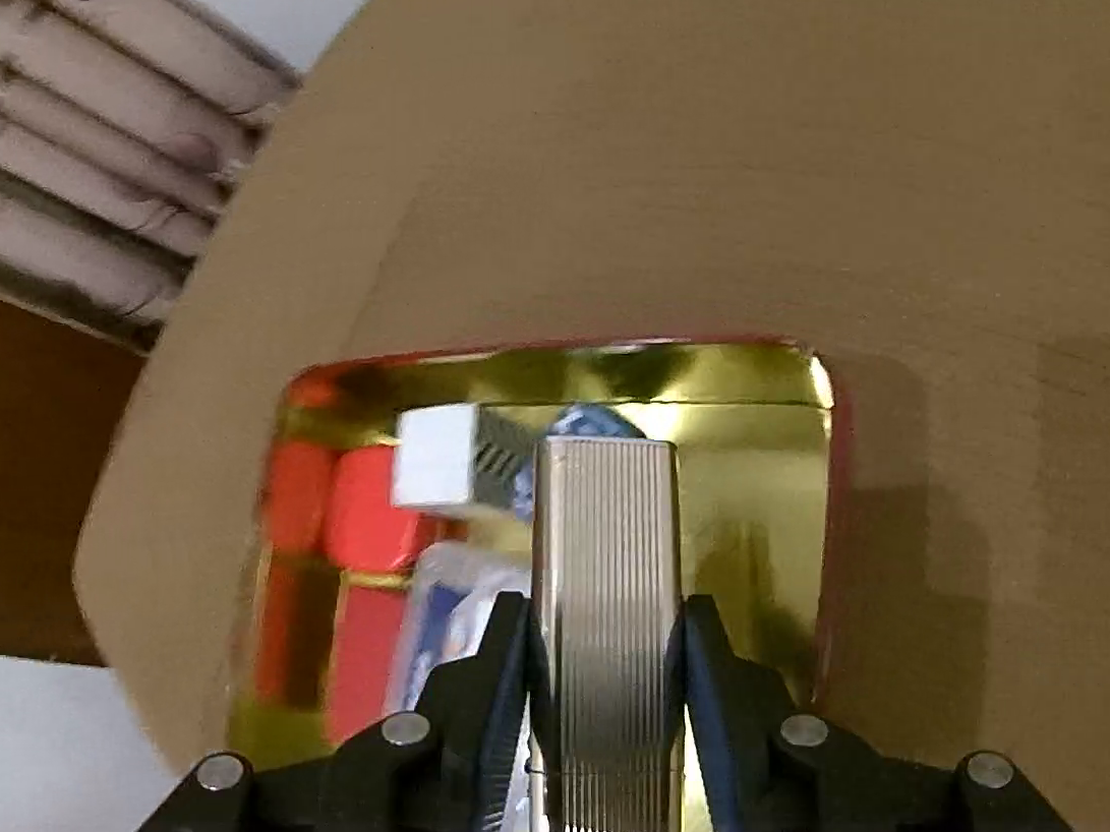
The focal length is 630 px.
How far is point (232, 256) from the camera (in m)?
0.42
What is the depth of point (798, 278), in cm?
19.2
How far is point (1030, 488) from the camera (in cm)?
14.2
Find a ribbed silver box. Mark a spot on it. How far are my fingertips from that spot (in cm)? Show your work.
Where the fingertips would meet: pixel (615, 606), depth ≈ 12.9 cm
Ribbed silver box: pixel (604, 715), depth ≈ 10.2 cm
Forward = object depth − fingertip depth = 10.2 − 12.9 = -2.7 cm
Right of the fingertips ≈ -0.2 cm
Down from the fingertips ≈ 1.3 cm
Distance = √(forward² + right² + down²) = √((-2.7)² + (-0.2)² + 1.3²) = 3.0 cm
